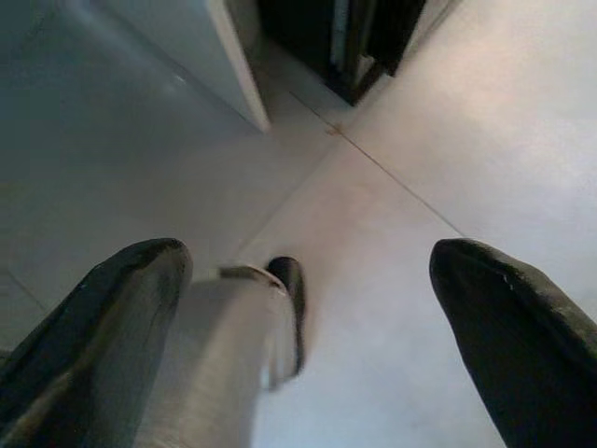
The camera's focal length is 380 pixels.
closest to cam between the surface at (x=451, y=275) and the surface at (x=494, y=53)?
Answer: the surface at (x=451, y=275)
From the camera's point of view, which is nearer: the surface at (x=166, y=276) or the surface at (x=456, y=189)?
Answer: the surface at (x=166, y=276)
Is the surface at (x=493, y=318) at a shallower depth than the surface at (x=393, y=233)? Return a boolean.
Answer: true
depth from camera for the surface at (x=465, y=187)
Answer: 616 mm
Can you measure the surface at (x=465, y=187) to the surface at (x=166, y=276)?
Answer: 614 mm
